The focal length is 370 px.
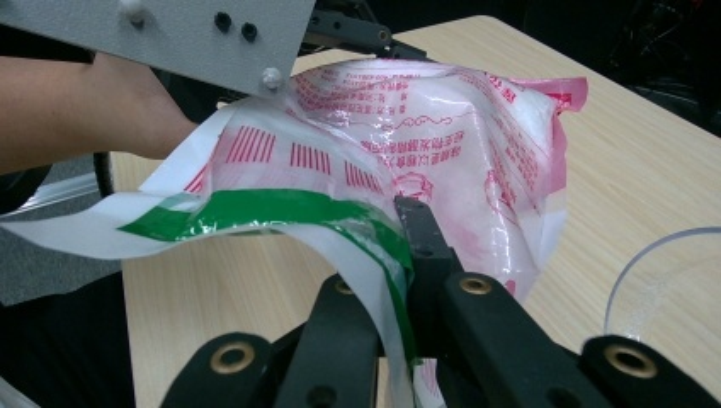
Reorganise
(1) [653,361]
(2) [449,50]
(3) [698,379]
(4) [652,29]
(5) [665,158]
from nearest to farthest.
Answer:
1. (1) [653,361]
2. (3) [698,379]
3. (5) [665,158]
4. (2) [449,50]
5. (4) [652,29]

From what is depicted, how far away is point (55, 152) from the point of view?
0.680 feet

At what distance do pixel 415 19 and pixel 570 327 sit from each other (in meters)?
1.446

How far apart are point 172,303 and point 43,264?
3.585 feet

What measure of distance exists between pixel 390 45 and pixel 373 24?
0.48 inches

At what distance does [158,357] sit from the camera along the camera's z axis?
0.248 metres

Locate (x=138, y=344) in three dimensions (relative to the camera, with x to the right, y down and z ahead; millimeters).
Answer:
(-153, 98, 254)

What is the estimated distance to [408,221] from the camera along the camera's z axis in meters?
0.093

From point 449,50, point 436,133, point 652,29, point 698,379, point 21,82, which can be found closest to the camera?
point 436,133

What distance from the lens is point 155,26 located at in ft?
0.284

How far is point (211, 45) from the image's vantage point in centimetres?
9.3

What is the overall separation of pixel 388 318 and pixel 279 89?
0.223 feet

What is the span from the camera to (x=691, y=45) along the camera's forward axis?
1522 mm

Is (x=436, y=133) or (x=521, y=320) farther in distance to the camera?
(x=436, y=133)

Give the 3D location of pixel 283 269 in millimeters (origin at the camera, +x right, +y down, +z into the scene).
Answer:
(-61, 53, 294)

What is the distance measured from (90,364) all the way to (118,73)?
290 millimetres

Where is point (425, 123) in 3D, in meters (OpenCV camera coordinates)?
(0.025, -0.030, 0.139)

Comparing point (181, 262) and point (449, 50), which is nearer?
point (181, 262)

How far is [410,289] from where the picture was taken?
78mm

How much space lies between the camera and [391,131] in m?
0.142

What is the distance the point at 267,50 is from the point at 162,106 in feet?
0.305

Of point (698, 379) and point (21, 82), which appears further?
point (698, 379)

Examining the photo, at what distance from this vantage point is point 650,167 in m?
0.374
